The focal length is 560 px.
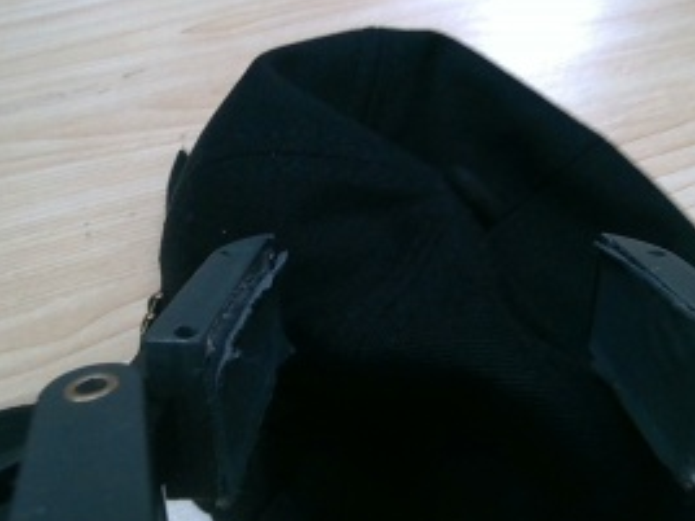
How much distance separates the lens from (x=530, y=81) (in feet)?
0.847

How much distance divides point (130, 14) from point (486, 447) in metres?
0.303

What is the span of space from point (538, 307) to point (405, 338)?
0.072 metres

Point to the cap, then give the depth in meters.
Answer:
(439, 255), 0.134 meters

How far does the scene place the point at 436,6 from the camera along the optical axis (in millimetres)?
295

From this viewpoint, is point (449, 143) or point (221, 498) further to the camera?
point (449, 143)

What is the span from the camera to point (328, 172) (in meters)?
0.147

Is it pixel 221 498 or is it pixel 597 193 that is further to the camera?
pixel 597 193

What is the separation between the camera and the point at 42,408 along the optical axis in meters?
0.063

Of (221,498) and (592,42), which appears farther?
(592,42)

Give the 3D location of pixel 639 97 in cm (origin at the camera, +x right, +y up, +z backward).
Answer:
(13.4, 7.5, -24.7)

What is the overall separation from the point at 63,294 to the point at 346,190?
0.432 ft

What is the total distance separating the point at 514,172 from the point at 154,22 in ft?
0.743

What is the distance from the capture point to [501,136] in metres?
0.184

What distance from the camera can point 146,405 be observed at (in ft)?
0.209

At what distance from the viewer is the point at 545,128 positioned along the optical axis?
0.180 metres

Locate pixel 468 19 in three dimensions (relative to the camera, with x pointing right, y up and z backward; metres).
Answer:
(0.064, 0.127, -0.288)

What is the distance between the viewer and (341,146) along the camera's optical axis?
152 mm
